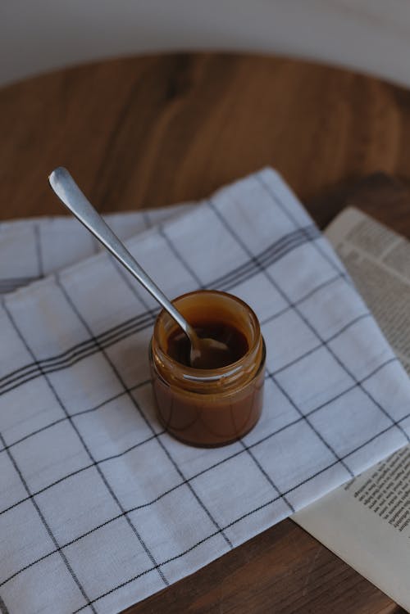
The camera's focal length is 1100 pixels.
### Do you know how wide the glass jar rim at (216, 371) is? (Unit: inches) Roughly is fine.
2 inches

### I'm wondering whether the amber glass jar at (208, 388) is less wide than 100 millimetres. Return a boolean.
true

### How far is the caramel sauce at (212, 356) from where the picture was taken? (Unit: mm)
595 millimetres

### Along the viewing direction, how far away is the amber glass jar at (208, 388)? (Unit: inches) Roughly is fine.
22 inches

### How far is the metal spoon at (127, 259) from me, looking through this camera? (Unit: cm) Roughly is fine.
57 centimetres

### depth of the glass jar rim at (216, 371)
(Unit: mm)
560 millimetres

